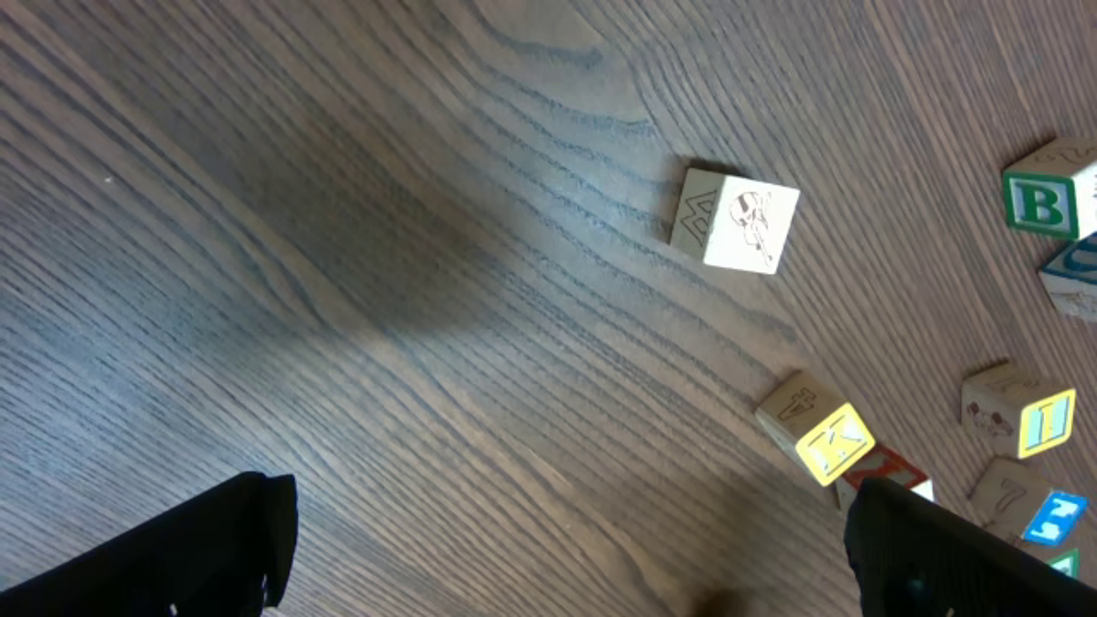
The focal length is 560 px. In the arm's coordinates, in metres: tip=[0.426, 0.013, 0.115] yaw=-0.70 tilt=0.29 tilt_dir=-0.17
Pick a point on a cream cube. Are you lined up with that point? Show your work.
Cream cube: at (732, 221)
Where the gripper would land: (466, 301)
Error right in the picture ≈ 0.088 m
Error up in the picture ≈ 0.032 m
Picture right, in the arm's axes = (cos(yaw), sin(yaw)) = (cos(-0.70), sin(-0.70)) = (0.765, -0.644)
Picture up, in the arm's axes = (-sin(yaw), cos(yaw)) = (0.644, 0.765)
Move = error right × picture right + error up × picture up = 0.088 × (0.765, -0.644) + 0.032 × (0.644, 0.765) = (0.088, -0.032) m
New position = tip + move = (0.426, 0.013) + (0.088, -0.032) = (0.514, -0.019) m
Length of the move = √(0.088² + (-0.032)²) = 0.094 m
Lined up (within 0.02 m)? 0.094 ≥ 0.02, so no
